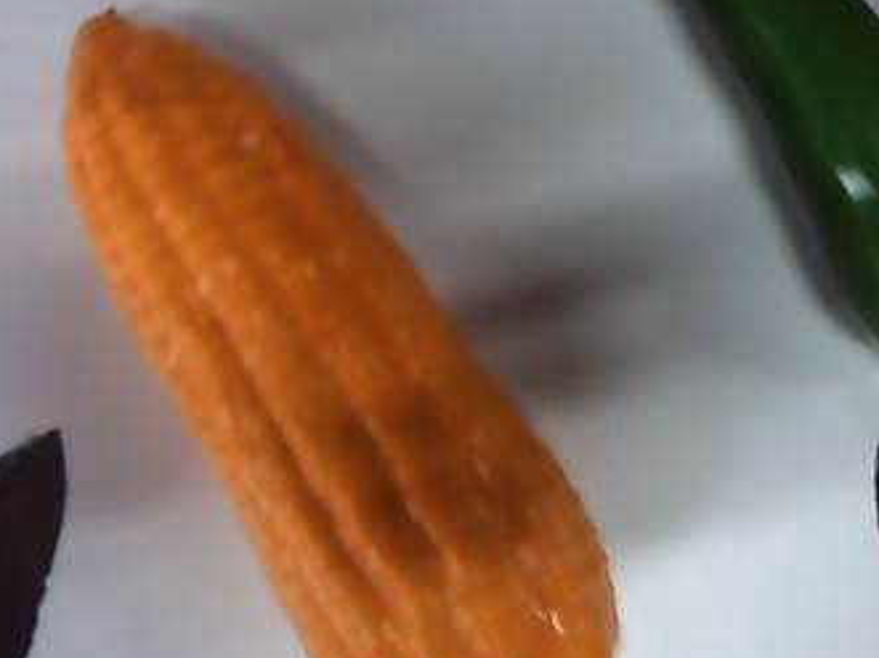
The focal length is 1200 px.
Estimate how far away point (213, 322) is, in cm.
17.5
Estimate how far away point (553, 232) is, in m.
0.232
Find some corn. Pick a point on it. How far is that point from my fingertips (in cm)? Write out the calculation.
Where the fingertips would meet: pixel (476, 470), depth ≈ 13.3 cm
Corn: pixel (423, 537), depth ≈ 16.1 cm
Forward = object depth − fingertip depth = 16.1 − 13.3 = 2.8 cm
Right of the fingertips ≈ -0.7 cm
Down from the fingertips ≈ 1.5 cm
Total distance = √(forward² + right² + down²) = √(2.8² + (-0.7)² + 1.5²) = 3.3 cm
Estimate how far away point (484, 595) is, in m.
0.159
